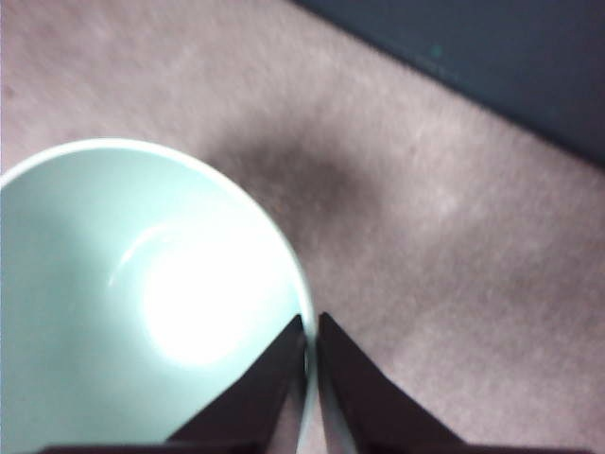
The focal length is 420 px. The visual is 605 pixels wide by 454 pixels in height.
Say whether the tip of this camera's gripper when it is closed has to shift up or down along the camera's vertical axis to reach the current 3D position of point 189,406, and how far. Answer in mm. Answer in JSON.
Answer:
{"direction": "down", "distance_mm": 37}

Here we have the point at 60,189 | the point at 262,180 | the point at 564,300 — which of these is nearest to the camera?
the point at 60,189

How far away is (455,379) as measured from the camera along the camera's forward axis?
0.162m

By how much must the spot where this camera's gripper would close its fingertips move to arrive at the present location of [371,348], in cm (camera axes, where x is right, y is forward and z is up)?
(2.3, 4.6, -1.9)

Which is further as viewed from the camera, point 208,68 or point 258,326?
point 208,68

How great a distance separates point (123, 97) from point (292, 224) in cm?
10.0

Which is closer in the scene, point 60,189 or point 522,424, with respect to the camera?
point 60,189

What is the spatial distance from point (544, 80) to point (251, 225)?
0.395ft

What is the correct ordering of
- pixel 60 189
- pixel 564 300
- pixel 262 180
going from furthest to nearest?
1. pixel 262 180
2. pixel 564 300
3. pixel 60 189

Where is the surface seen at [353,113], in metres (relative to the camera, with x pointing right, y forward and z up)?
(0.018, 0.176, 0.046)

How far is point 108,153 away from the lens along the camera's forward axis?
119 mm

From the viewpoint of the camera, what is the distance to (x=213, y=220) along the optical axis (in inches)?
6.03

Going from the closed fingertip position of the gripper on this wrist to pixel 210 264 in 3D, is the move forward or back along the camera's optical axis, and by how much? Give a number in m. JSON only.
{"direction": "forward", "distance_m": 0.041}

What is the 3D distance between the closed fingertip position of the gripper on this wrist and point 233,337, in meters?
0.053

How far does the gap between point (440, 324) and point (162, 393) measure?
0.354ft

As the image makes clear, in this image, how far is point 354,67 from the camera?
0.178 metres

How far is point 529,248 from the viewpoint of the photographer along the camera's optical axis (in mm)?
160

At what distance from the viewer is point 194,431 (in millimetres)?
69

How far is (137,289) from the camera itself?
0.167 m

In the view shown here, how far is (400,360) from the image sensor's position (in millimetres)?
166

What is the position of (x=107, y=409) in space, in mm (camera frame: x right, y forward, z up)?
(-71, 150, -64)

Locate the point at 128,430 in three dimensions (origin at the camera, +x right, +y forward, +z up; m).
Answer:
(-0.063, 0.147, -0.071)

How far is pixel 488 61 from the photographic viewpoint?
0.537 ft

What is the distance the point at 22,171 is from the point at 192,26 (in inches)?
4.38

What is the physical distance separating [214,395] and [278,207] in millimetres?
77

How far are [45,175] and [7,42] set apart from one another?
0.472ft
